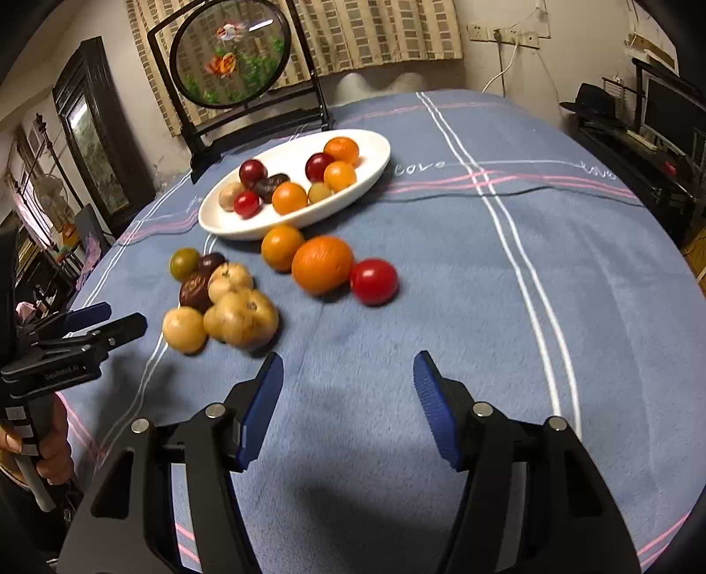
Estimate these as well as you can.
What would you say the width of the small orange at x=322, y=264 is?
around 4.4 cm
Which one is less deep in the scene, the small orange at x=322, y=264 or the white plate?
the small orange
